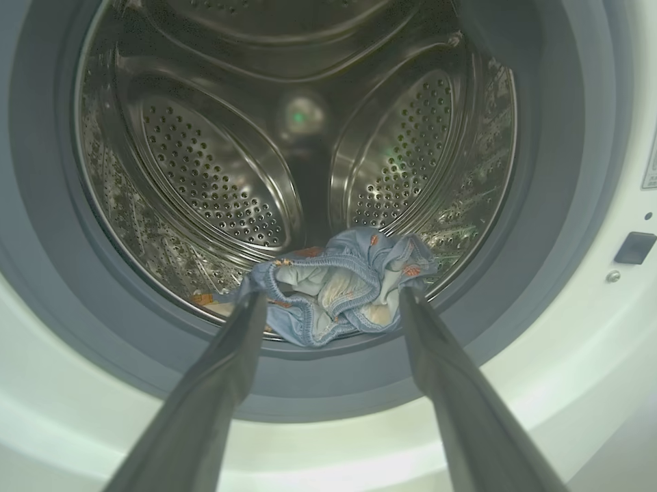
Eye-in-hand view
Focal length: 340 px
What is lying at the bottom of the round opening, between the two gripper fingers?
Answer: A crumpled blue garment
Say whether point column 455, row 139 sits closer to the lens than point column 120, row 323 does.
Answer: no
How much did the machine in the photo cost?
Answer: Can't tell from the photo
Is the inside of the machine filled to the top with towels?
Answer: No, it is mostly empty.
